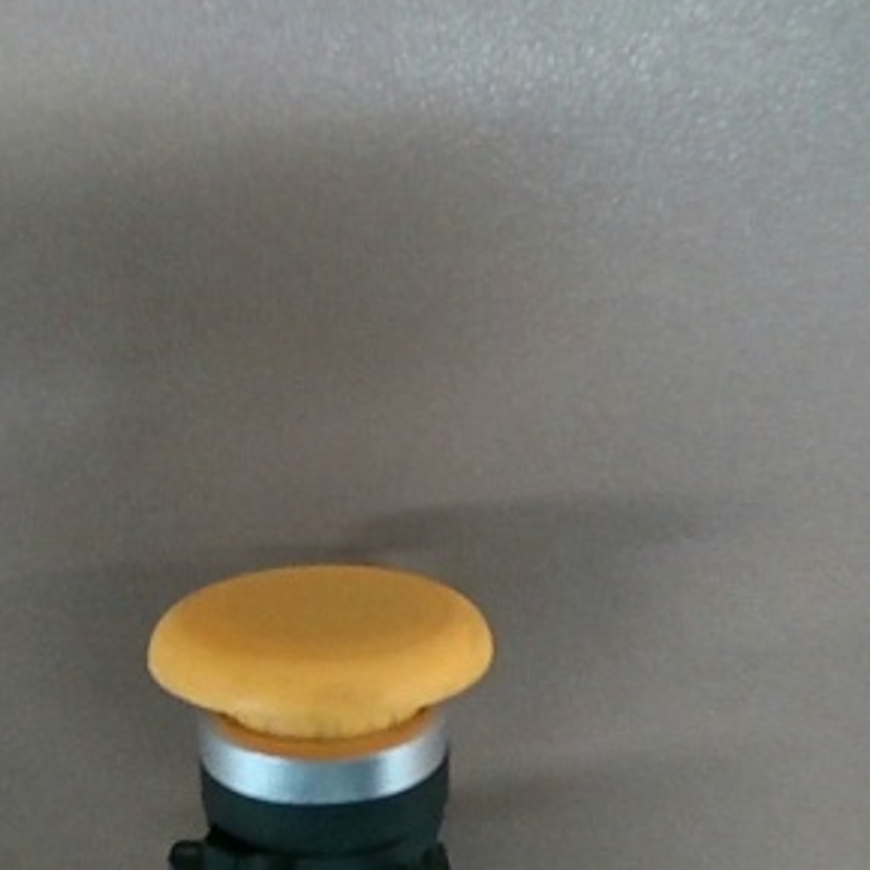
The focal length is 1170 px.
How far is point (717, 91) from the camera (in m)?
0.152
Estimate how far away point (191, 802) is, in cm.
18.4
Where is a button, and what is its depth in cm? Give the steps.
Position in the image: (311, 651)
Edges: (149, 653), (492, 653)
Size in pixels = 492 - 149 = 343 px
Actual size ~ 4.2 cm
Depth = focal length * actual size / size in pixels = 1170 * 4.2 / 343 = 14.3 cm
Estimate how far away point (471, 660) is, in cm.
14.3
